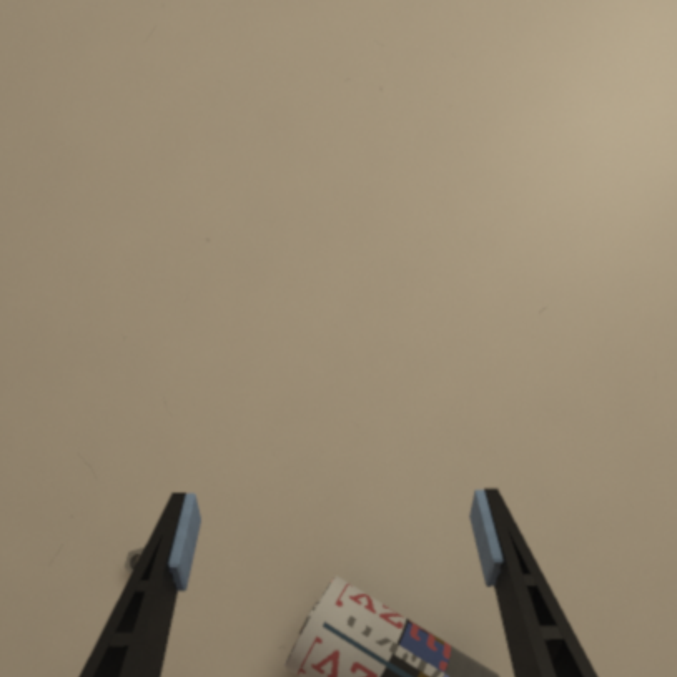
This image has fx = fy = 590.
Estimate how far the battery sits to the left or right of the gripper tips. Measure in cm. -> That's 1.8 centimeters to the right.
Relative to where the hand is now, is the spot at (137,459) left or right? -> From what I can see, left.
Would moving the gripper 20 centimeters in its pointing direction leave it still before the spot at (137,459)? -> No
